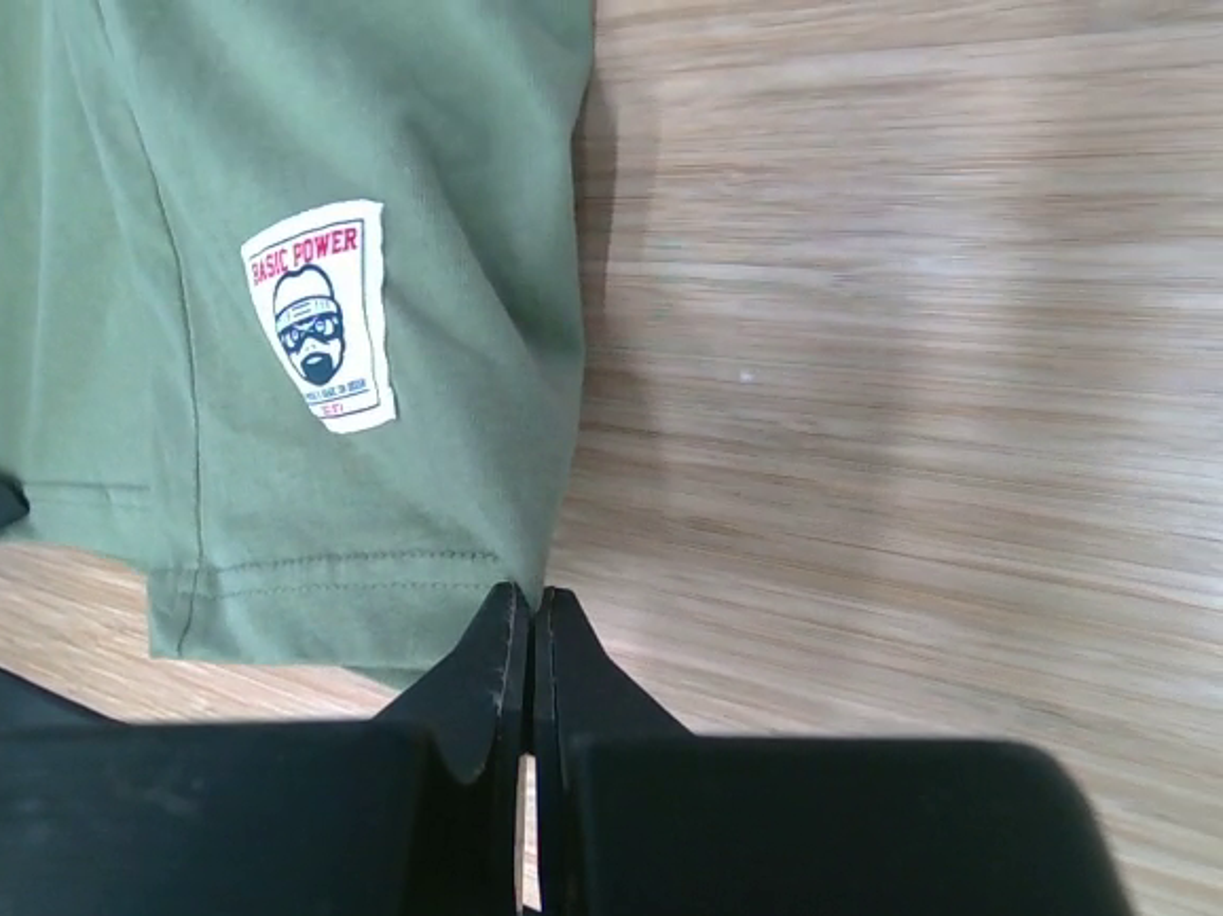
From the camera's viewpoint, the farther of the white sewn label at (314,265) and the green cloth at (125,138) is the green cloth.
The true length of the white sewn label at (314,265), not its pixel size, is 0.048 metres.
